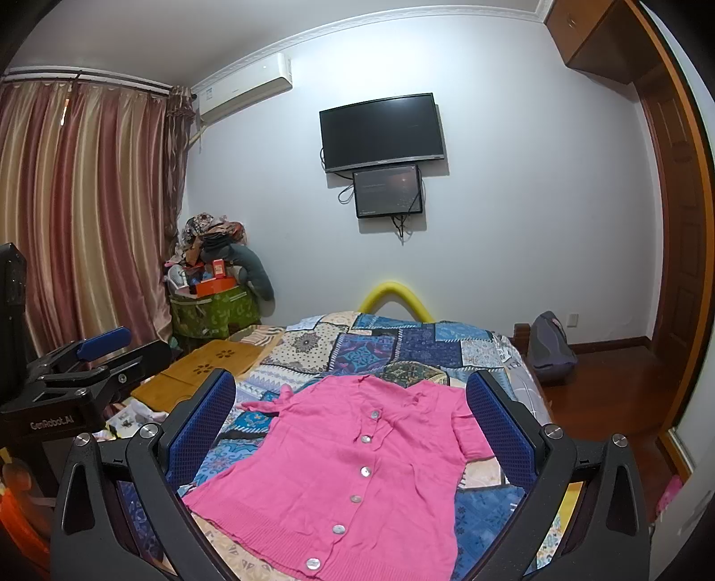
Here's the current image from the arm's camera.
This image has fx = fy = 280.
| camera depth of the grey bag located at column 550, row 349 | 1.2 m |
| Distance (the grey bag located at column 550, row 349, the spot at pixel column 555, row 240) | 0.7 m |
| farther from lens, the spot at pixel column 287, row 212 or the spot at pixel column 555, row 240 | The spot at pixel column 287, row 212 |
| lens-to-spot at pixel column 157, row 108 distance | 1.5 m |
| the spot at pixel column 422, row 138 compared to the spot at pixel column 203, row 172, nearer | The spot at pixel column 422, row 138 |
